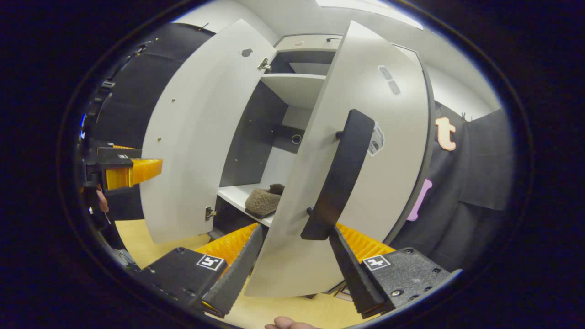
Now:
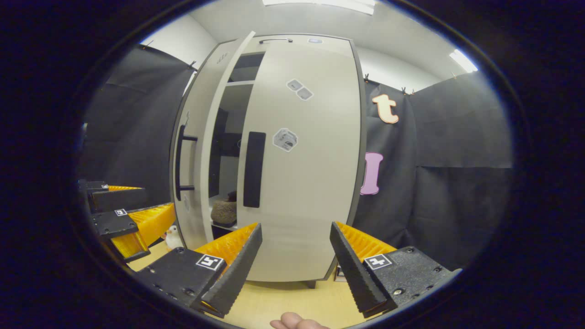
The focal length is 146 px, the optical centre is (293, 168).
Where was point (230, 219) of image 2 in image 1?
[264, 210]
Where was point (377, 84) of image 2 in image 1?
[439, 104]
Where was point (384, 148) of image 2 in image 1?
[435, 176]
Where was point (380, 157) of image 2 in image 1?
[429, 184]
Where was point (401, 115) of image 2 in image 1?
[459, 143]
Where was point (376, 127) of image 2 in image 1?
[433, 150]
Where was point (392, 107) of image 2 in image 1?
[451, 132]
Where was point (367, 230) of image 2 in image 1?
hidden
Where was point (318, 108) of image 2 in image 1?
[393, 115]
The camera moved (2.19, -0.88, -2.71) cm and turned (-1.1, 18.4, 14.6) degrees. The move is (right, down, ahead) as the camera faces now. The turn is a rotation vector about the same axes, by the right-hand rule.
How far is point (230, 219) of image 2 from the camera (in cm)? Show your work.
Same point in image 1: (264, 210)
Lens distortion: too large to triangulate
Depth by eye ≈ 33.2 cm
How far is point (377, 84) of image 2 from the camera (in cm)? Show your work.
Same point in image 1: (439, 104)
Lens distortion: too large to triangulate
Depth by eye ≈ 71.5 cm
